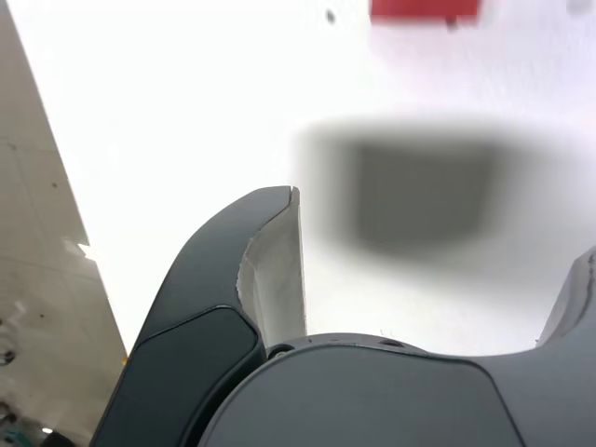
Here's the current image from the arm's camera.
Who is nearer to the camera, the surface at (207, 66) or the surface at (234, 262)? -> surface at (234, 262)
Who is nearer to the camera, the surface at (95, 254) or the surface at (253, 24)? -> surface at (253, 24)
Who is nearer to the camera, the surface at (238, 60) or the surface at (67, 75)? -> surface at (238, 60)
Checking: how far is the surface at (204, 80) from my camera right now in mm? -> 215
